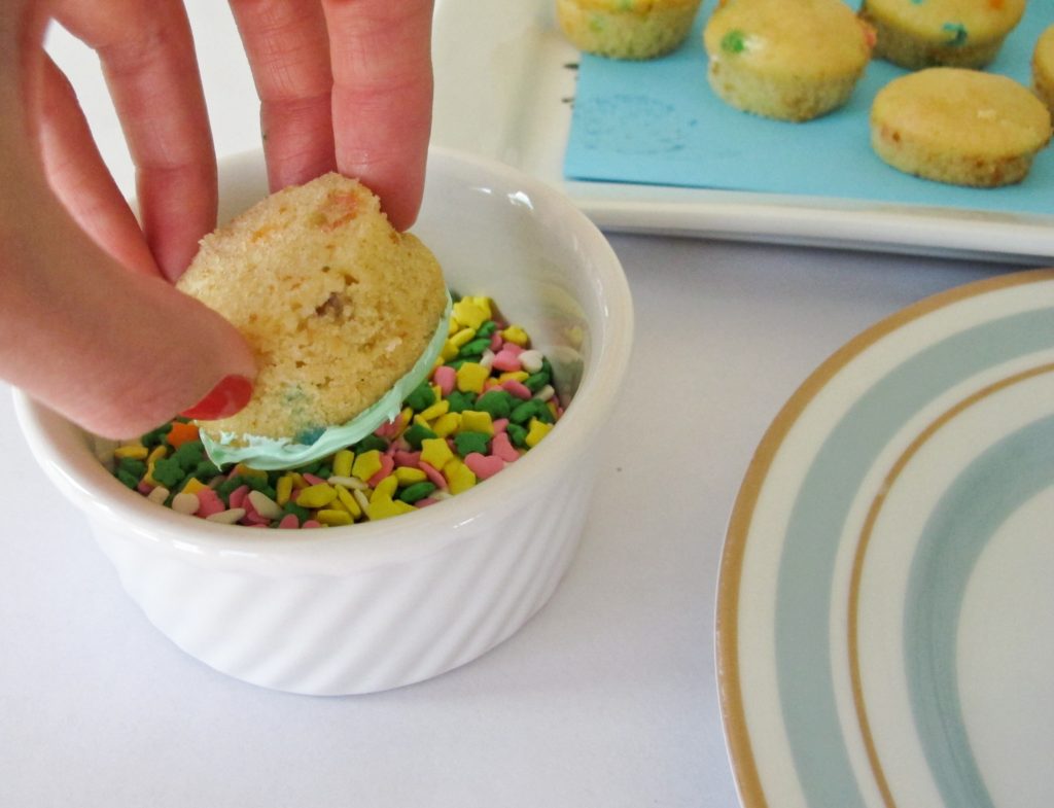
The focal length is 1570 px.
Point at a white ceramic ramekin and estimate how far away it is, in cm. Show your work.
Pixel: (416, 554)
Edge pixels: (202, 660), (619, 268)
Span in pixels = sqrt((619 - 202)**2 + (660 - 268)**2) = 572 px
Actual span ~ 7.9 cm
Depth = focal length * actual span / span in pixels = 1570 * 7.9 / 572 = 21.7 cm
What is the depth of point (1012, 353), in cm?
25.5
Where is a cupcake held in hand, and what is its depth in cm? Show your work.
Pixel: (319, 318)
Edge pixels: (294, 463), (343, 177)
Span in pixels = sqrt((343 - 294)**2 + (463 - 177)**2) = 290 px
Actual span ~ 4.1 cm
Depth = focal length * actual span / span in pixels = 1570 * 4.1 / 290 = 22.2 cm
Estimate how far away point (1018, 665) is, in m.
0.22
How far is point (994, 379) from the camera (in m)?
0.25
